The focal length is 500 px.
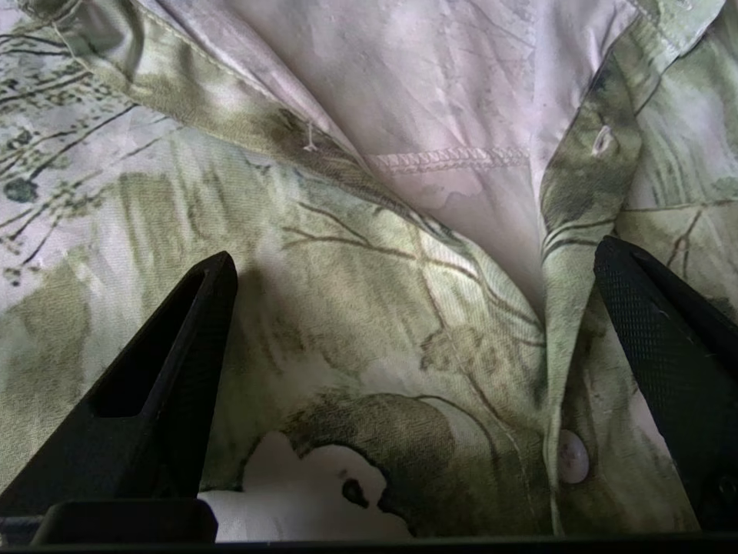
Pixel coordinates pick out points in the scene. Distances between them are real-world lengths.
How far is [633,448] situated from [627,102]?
133 millimetres

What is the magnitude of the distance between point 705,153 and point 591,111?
5.3cm

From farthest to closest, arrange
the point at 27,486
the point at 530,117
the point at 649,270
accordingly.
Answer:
the point at 530,117 → the point at 649,270 → the point at 27,486

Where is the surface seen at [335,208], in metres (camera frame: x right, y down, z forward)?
(-0.010, -0.020, 0.146)

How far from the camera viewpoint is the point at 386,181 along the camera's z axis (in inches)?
6.26

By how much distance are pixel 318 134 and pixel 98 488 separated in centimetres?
11.2

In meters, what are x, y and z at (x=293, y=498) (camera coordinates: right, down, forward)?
(-0.017, 0.050, 0.111)

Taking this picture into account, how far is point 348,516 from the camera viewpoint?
0.365 feet

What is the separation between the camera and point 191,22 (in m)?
0.15

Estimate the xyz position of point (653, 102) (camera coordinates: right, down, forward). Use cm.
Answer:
(11.5, -7.1, 20.1)

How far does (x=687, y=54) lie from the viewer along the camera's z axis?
0.22 meters

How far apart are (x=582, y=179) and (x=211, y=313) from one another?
12.5 cm

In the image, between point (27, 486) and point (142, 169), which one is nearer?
point (27, 486)

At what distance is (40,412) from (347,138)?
110 mm

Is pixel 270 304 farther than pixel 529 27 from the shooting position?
No

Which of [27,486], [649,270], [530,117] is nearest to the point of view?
[27,486]

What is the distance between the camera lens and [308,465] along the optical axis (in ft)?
0.38

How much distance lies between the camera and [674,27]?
21.3 cm

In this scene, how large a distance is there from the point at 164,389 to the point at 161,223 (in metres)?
0.06

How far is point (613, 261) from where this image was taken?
0.397 ft

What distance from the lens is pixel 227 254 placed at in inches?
4.97

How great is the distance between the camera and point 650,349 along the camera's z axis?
4.12 inches

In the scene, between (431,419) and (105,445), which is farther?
(431,419)
